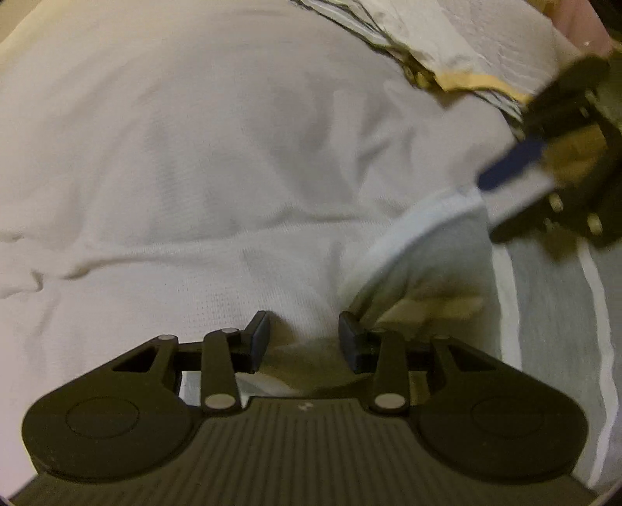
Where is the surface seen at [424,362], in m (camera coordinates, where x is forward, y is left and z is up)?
(0.094, -0.040, -0.037)

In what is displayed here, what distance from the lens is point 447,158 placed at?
0.573 ft

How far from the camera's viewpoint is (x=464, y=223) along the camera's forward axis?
14.8 centimetres

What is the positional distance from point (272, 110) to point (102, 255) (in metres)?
0.169

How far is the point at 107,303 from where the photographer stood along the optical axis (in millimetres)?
180

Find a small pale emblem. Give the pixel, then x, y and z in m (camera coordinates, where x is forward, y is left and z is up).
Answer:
(304, 406), at (0.060, 0.001, -0.033)

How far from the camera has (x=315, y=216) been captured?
17.2cm

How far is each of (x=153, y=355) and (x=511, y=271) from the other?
18.6cm

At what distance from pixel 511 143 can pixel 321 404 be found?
0.220 meters

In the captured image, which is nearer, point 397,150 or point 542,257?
point 542,257

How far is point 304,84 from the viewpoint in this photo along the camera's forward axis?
0.188m

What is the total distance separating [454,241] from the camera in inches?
5.84

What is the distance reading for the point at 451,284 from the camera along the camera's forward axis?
5.80 inches

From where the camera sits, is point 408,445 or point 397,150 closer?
point 408,445

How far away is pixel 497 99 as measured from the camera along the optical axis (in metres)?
0.171

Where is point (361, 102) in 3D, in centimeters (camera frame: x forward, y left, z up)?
(19.0, -3.7, 11.5)

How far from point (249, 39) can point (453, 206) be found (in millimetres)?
207
